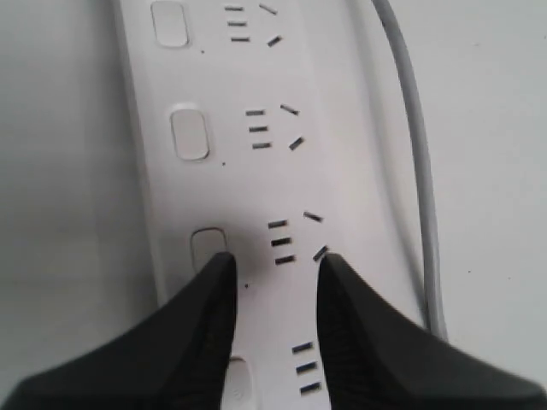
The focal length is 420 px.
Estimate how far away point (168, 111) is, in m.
0.145
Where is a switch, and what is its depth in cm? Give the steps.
Pixel: (204, 243)
Opposite edges: (191, 252), (226, 244)
Size in pixels = √((226 − 191)² + (252 − 244)²) = 36 px
Physical size ≈ 1.2 cm
Depth = focal length × physical size / size in pixels = 420 × 1.2 / 36 = 14.0 cm
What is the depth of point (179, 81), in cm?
14.8
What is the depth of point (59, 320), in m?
0.145
